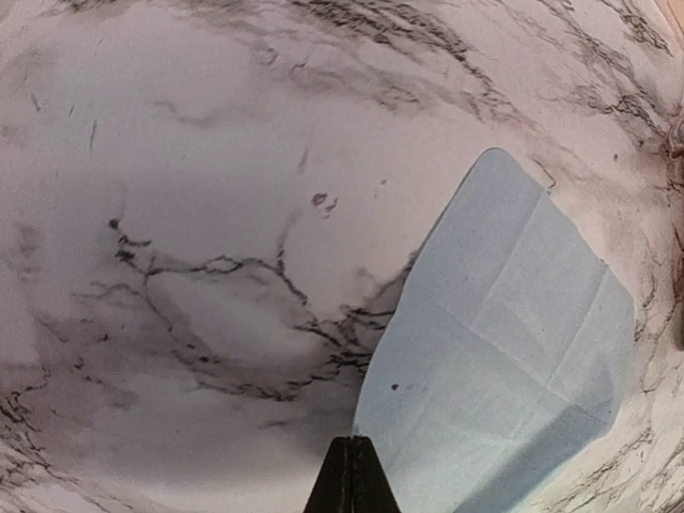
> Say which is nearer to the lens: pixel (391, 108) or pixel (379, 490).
Pixel (379, 490).
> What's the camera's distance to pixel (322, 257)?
107 mm.
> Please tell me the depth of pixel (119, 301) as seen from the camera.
93 mm.
